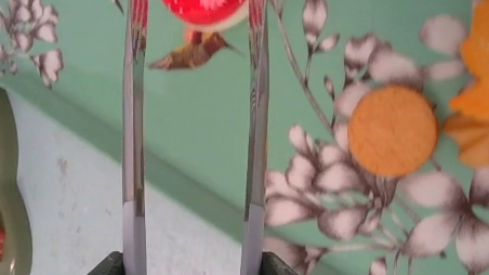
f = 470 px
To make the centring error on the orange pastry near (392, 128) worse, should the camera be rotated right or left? Left.
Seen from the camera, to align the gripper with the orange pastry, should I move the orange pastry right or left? Left.
